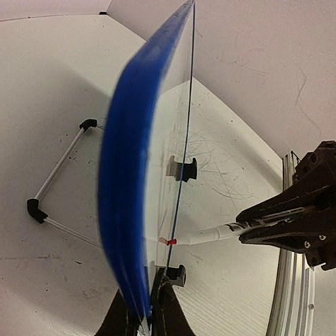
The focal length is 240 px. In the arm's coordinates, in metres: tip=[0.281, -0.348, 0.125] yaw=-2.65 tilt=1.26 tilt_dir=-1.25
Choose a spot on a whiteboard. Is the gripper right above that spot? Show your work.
Whiteboard: at (128, 174)
Spot straight below the gripper: (79, 312)
Error right in the picture ~ -0.036 m, ignoring height (the point only appears right of the landing spot because of the viewpoint)
Error up in the picture ~ 0.003 m
Picture right, in the arm's axes = (cos(yaw), sin(yaw)) = (cos(-2.65), sin(-2.65)) = (-0.882, -0.472)
Picture up, in the arm's axes = (-sin(yaw), cos(yaw)) = (0.472, -0.882)
Move = error right * picture right + error up * picture up = -0.036 * (-0.882, -0.472) + 0.003 * (0.472, -0.882) = (0.033, 0.014) m
Target = tip + move = (0.281, -0.348) + (0.033, 0.014) = (0.314, -0.334) m
Distance to move = sqrt(0.033**2 + 0.014**2) = 0.036 m
Lined up (within 0.02 m)? 0.036 >= 0.02, so no
